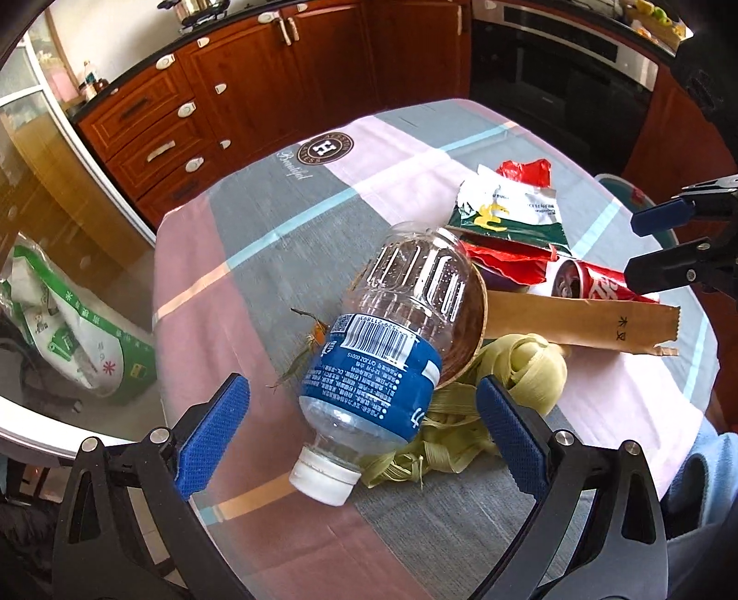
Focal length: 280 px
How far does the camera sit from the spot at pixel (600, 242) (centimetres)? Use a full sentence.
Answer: The z-distance from the camera to the spot at pixel (600, 242) is 22.4 cm.
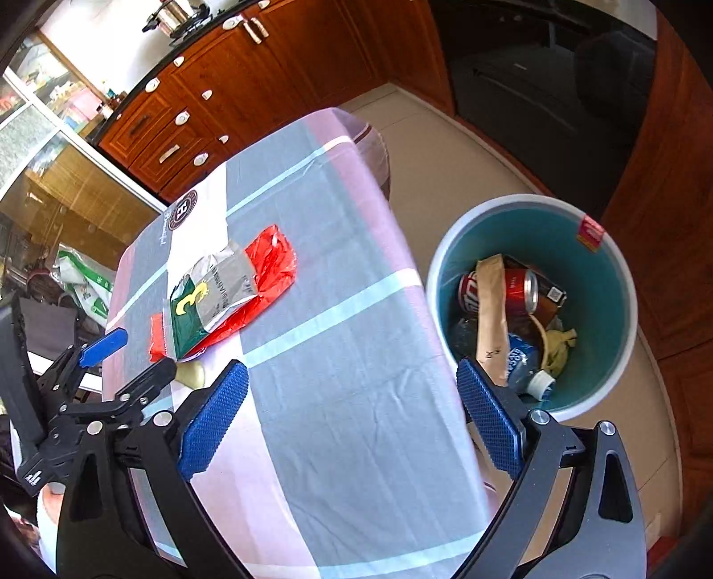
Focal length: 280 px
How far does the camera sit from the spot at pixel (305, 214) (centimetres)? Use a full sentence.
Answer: The z-distance from the camera to the spot at pixel (305, 214) is 27.9 cm.
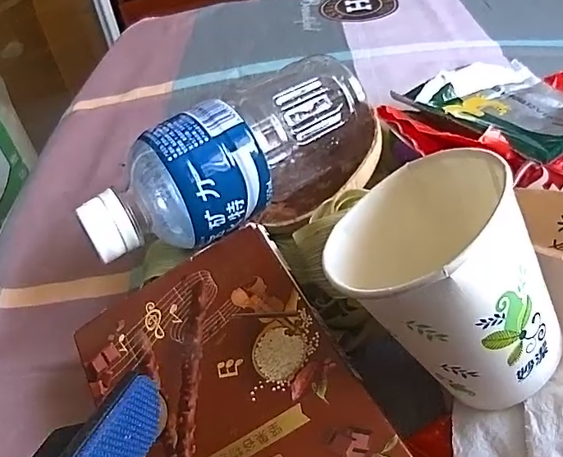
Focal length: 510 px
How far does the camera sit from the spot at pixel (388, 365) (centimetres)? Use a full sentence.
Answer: The z-distance from the camera to the spot at pixel (388, 365) is 22.0 cm.
